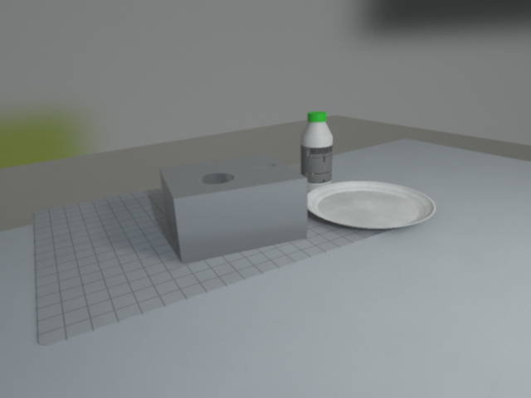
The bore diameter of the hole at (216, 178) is 4.3 centimeters.
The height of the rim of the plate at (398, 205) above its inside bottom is 1.0 centimeters.
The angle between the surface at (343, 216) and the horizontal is 0°.
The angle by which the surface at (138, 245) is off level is 0°.
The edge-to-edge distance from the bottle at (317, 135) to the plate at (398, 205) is 0.6 centimeters.
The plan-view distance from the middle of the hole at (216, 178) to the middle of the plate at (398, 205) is 21.9 centimeters.
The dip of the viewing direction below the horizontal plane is 21°.
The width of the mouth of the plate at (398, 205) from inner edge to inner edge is 17.8 centimeters.
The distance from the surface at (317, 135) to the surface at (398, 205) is 16.4 centimeters.
